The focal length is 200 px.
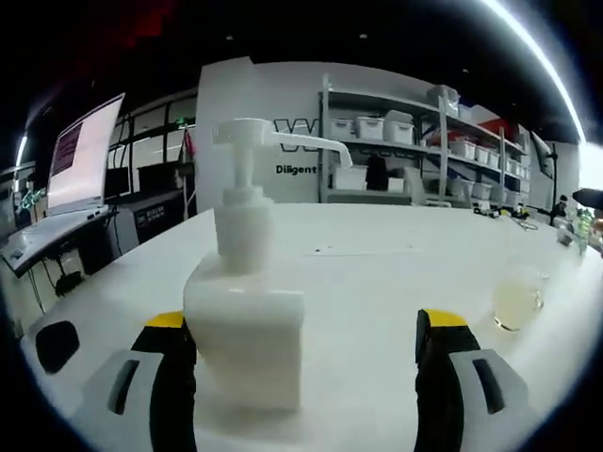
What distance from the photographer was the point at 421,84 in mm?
2130

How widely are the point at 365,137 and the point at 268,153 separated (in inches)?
50.79

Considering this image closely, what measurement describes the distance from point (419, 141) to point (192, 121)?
3.700m

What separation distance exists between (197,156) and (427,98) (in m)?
3.403

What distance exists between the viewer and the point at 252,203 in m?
0.087

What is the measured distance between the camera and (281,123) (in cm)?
242.3

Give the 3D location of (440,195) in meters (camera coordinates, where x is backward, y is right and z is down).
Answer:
(-2.017, 1.639, -0.381)

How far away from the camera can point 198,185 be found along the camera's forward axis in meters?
2.384

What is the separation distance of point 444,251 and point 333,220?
37.8 cm

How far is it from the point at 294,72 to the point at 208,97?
1.239m

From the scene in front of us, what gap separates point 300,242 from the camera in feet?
1.561

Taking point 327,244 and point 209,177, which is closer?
point 327,244

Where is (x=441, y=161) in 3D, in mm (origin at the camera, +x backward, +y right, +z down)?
(-1901, 1622, -780)

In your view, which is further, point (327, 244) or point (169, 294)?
point (327, 244)

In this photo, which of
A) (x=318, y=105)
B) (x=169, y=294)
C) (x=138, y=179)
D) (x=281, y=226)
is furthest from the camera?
(x=138, y=179)

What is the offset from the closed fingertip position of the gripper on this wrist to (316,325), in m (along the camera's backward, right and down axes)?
(-0.086, 0.014, 0.063)

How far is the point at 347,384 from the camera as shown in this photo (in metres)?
0.130

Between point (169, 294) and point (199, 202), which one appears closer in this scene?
point (169, 294)

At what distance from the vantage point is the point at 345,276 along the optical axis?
32.0cm

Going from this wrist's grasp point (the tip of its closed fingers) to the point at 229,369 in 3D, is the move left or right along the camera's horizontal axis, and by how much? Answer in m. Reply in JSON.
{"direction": "left", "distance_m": 0.038}

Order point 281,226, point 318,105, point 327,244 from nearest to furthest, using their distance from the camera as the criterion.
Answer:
point 327,244, point 281,226, point 318,105

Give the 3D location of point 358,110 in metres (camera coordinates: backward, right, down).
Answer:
(-2.301, 0.707, -1.561)

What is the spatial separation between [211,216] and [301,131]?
2139 millimetres

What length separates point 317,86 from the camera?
2.266m

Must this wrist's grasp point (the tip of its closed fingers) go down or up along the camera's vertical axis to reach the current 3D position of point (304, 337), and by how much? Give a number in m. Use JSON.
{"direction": "down", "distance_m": 0.068}

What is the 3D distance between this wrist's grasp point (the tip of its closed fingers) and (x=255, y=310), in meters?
0.056

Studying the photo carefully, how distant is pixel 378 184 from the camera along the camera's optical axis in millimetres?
2357
